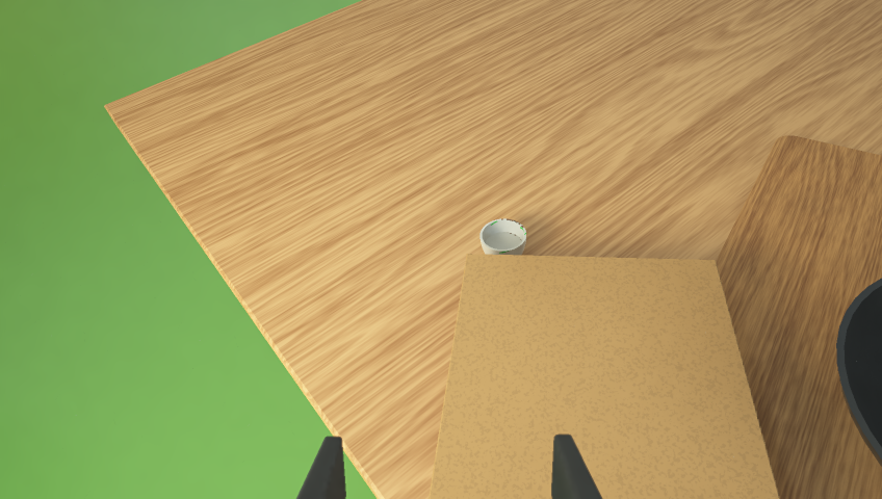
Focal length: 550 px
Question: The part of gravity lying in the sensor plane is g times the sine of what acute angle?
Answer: About 45 degrees.

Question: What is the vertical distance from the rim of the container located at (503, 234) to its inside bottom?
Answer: About 1.1 centimetres.

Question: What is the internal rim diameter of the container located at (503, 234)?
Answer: About 3.1 centimetres.

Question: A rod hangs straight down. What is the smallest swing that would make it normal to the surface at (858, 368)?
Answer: About 49 degrees.

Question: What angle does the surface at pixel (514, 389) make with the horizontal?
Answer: About 0 degrees.

